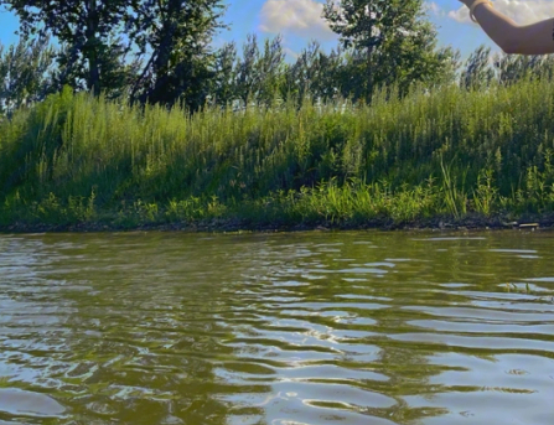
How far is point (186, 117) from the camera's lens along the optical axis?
1723cm

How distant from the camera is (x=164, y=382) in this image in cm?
426

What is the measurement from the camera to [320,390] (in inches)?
158

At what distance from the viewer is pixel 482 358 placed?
14.6 feet

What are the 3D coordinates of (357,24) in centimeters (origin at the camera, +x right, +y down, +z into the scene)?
(276, -644, 3092)

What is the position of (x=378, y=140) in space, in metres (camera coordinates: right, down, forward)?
(1.59, -1.13, 14.24)

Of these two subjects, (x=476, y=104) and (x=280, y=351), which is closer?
(x=280, y=351)

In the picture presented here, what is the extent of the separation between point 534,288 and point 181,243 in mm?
5602

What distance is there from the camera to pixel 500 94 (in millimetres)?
13749

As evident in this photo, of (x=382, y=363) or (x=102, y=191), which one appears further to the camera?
(x=102, y=191)

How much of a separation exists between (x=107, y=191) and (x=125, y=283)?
847 cm

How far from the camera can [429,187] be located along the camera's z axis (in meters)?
12.6

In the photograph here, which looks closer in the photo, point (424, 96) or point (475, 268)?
point (475, 268)

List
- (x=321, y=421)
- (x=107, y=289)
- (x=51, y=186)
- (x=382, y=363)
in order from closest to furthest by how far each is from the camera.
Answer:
(x=321, y=421) < (x=382, y=363) < (x=107, y=289) < (x=51, y=186)

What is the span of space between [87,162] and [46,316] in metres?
10.9

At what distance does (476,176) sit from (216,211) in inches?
154

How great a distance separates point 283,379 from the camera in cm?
422

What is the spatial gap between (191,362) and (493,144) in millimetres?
9258

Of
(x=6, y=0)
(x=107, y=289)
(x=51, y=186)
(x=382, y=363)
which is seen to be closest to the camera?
(x=382, y=363)

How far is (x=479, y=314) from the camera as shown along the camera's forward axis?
5.56m

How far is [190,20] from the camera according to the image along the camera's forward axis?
27.6 metres

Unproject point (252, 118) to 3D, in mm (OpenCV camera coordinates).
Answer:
(-426, -1650, 15987)

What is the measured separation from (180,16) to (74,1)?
10.1 ft
